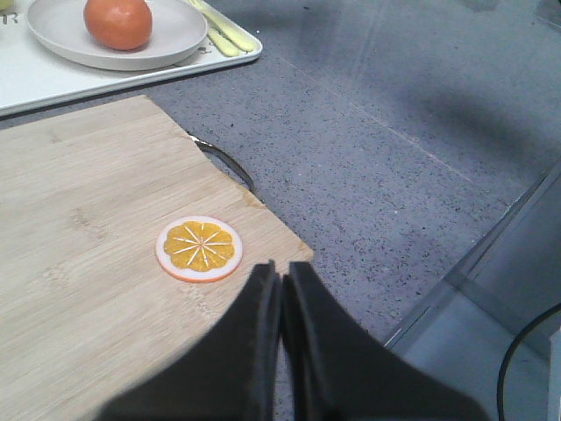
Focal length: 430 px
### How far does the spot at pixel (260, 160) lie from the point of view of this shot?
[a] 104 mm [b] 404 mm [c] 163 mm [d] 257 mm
[b] 404 mm

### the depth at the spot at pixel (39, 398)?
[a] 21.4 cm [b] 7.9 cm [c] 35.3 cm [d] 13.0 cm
[a] 21.4 cm

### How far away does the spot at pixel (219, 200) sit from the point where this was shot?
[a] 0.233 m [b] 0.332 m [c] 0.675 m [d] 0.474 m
[b] 0.332 m

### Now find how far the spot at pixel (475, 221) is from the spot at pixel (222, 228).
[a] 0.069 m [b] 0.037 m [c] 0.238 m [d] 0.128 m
[c] 0.238 m

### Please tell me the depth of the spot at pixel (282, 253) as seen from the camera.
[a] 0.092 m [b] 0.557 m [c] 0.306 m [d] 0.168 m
[c] 0.306 m

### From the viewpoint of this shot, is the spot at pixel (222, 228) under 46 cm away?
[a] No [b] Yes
[b] Yes

